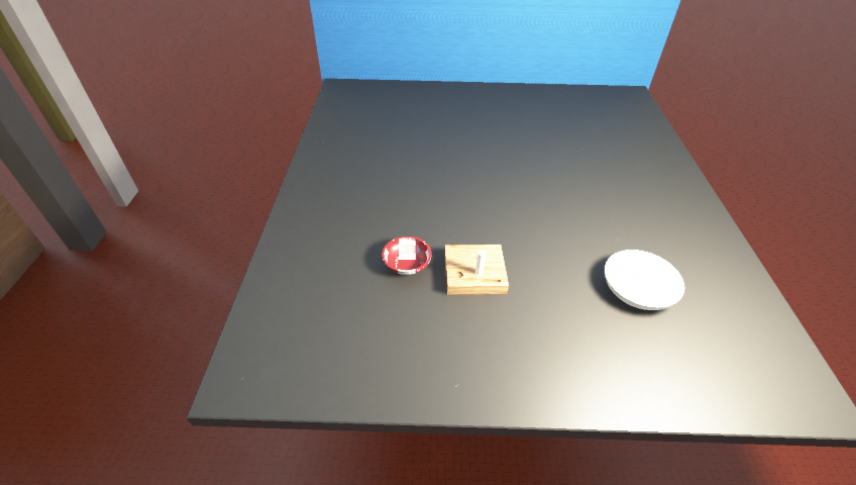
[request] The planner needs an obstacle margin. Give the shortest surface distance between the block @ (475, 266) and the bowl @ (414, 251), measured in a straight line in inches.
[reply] 1.1
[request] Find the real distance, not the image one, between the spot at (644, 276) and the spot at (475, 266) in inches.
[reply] 12.8
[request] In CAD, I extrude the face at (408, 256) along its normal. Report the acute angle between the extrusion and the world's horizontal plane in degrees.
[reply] 88
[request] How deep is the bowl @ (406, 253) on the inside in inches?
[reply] 0.9
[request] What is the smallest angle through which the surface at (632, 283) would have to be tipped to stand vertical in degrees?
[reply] 90
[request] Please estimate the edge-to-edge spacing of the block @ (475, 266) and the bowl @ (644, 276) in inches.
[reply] 7.0
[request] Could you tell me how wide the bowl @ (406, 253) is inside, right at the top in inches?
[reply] 3.4
